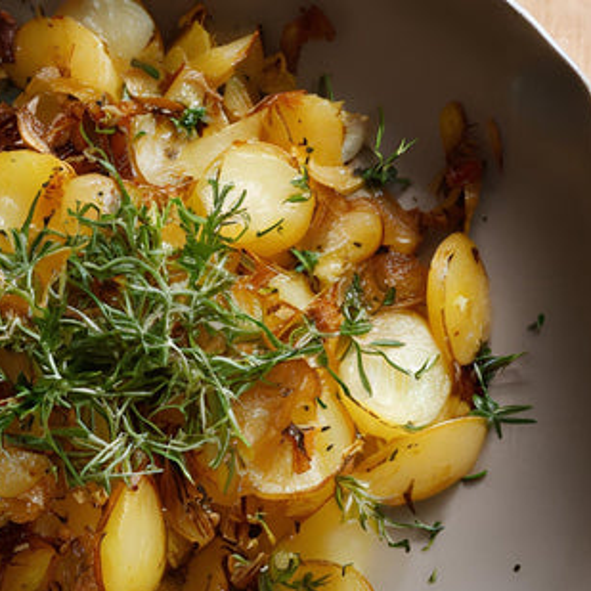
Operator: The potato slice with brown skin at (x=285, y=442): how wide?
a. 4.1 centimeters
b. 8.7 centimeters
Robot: a. 4.1 centimeters
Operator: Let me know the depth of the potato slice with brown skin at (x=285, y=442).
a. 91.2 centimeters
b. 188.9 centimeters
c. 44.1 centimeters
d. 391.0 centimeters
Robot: c. 44.1 centimeters
